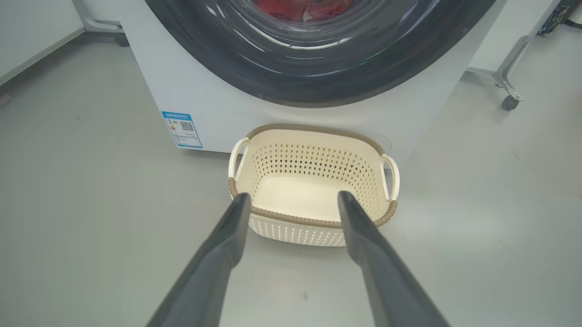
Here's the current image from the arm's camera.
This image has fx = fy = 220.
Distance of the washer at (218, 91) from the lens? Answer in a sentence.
It's roughly 42.9 cm from the lens.
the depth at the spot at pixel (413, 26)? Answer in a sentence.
It's roughly 29.1 cm from the lens.
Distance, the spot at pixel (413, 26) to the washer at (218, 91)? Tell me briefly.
Somewhere around 33.9 cm.
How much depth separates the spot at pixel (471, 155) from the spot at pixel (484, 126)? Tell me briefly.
10.8 cm, approximately.
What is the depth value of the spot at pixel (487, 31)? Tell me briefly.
Roughly 31.5 cm from the viewpoint.
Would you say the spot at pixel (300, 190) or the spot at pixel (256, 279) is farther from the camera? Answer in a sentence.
The spot at pixel (300, 190) is farther.
